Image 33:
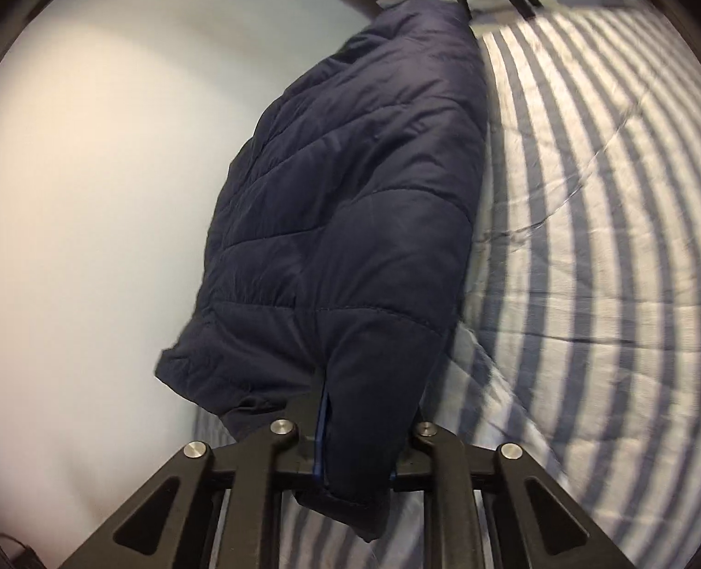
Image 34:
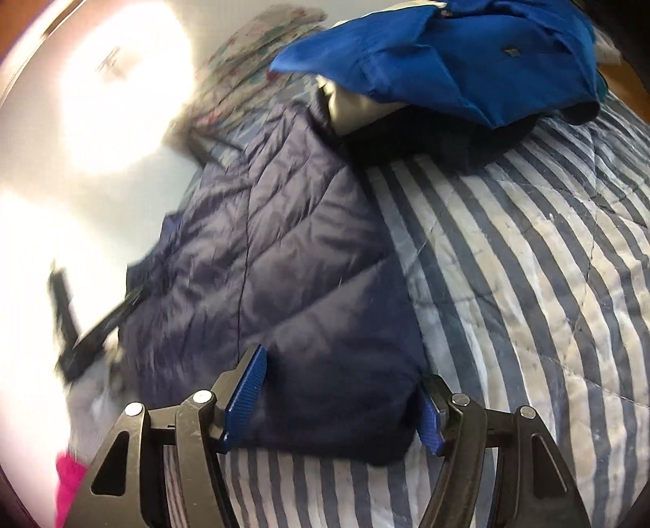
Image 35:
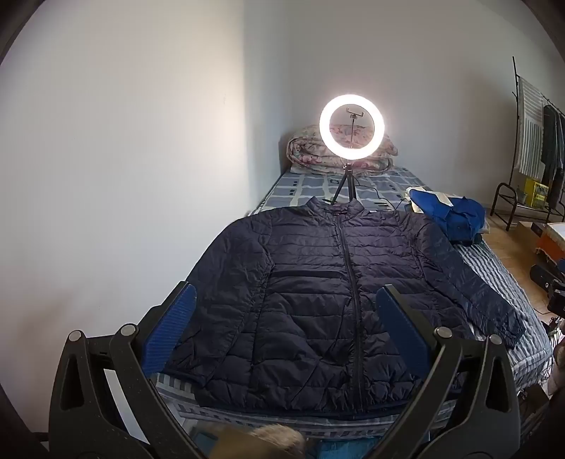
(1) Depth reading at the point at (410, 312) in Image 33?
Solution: 7.4 cm
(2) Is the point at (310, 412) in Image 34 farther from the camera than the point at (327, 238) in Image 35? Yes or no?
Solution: no
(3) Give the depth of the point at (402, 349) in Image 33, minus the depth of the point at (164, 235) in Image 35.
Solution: -32.2 cm
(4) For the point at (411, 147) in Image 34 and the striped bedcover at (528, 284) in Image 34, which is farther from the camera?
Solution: the point at (411, 147) in Image 34
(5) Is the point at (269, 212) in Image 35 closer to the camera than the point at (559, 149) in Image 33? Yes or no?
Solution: no
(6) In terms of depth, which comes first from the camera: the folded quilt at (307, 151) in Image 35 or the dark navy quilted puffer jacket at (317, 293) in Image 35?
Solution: the dark navy quilted puffer jacket
